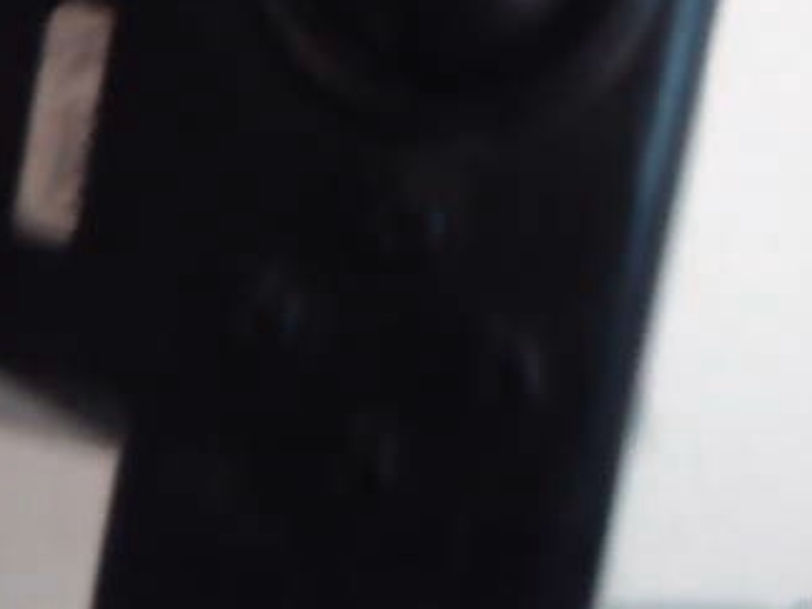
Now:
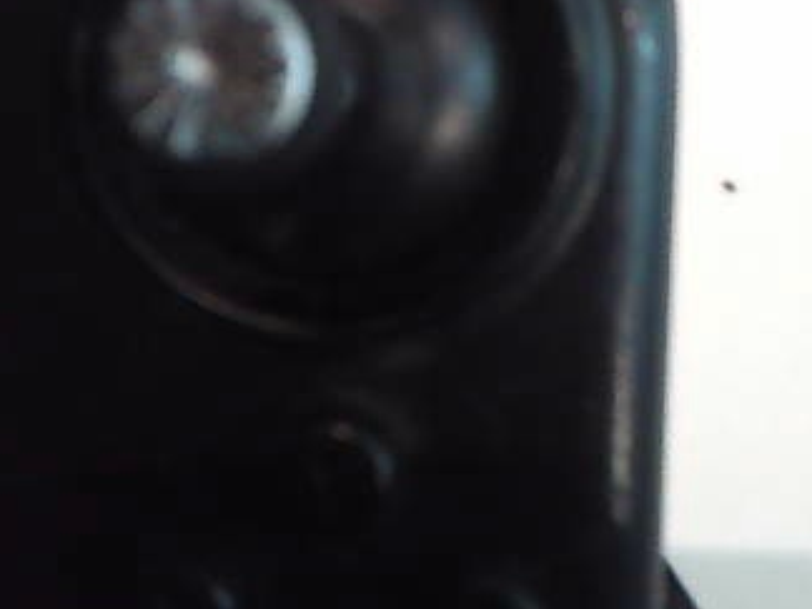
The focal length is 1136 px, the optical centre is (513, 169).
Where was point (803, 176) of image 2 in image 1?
out of view
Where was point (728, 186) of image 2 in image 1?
out of view
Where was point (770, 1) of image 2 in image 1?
out of view
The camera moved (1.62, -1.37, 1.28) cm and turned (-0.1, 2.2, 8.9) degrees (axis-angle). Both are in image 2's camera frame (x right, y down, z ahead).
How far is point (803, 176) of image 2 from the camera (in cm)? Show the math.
Same point in image 1: out of view, so can't triangulate
Depth ≈ 10.2 cm
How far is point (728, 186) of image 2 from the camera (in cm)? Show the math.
Same point in image 1: out of view, so can't triangulate
Depth ≈ 10.3 cm
